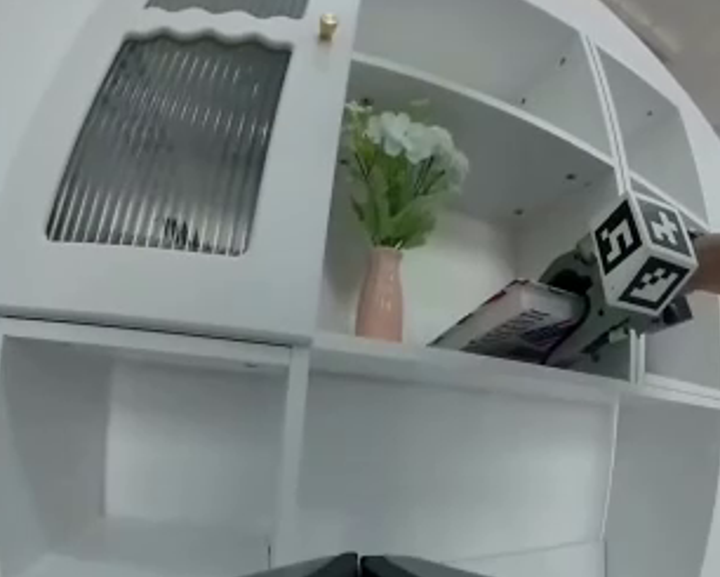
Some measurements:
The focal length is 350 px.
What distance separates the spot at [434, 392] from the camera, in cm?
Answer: Approximately 55.2 cm
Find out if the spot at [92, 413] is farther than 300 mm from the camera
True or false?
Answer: True
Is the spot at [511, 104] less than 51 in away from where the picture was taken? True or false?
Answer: True
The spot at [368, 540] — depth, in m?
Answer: Approximately 0.453 m
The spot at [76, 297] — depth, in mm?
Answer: Approximately 239 mm
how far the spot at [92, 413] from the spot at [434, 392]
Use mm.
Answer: Approximately 510 mm
